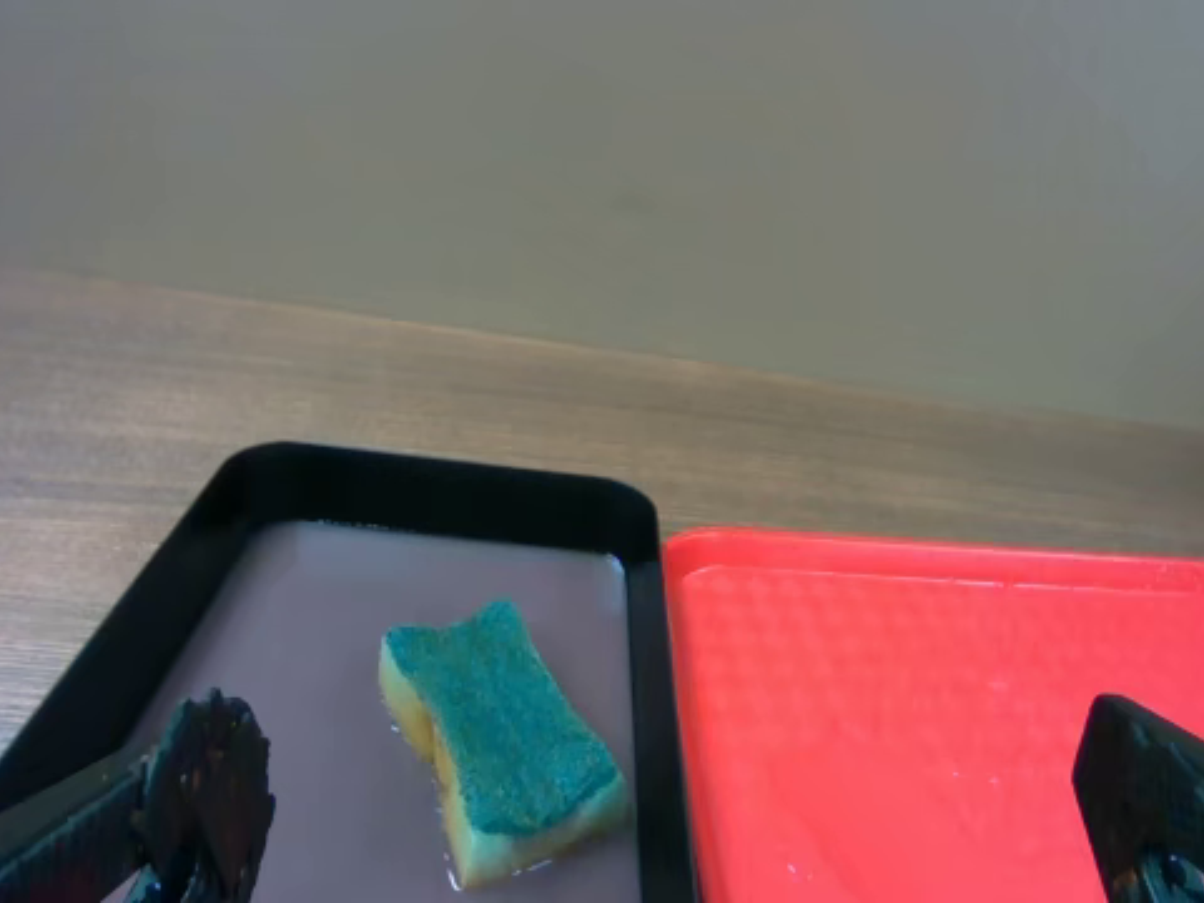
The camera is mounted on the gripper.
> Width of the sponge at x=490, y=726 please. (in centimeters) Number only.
4.7
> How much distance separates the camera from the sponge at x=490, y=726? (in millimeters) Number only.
259
